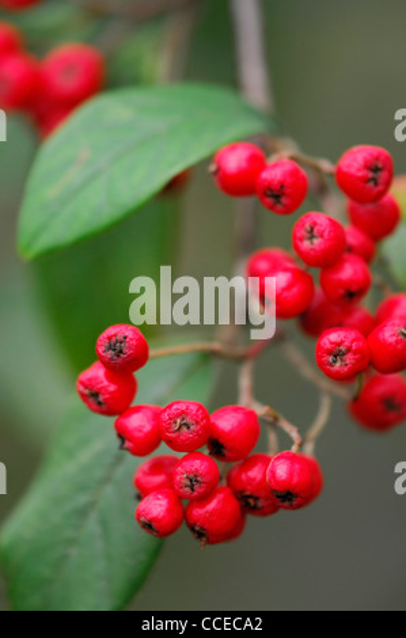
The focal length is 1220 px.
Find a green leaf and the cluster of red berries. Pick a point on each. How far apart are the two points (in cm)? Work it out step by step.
Green leaf: at (125, 158), depth ≈ 16.5 cm
Cluster of red berries: at (192, 436), depth ≈ 14.0 cm
Gap across the image ≈ 3.6 cm
Depth gap = 16.5 − 14.0 = 2.5 cm
Distance = √(gap across the image² + depth gap²) = √(3.6² + 2.5²) = 4.4 cm
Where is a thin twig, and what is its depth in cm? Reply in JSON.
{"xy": [318, 424], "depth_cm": 15.3}
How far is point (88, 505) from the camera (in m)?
0.165
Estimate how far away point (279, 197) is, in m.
0.150
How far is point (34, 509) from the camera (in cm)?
16.9
